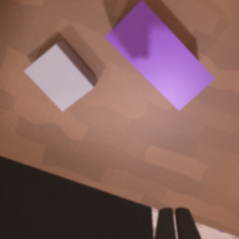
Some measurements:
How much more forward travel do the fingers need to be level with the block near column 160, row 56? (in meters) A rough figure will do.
0.11 m
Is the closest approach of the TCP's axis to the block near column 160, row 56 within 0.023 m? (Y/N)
N
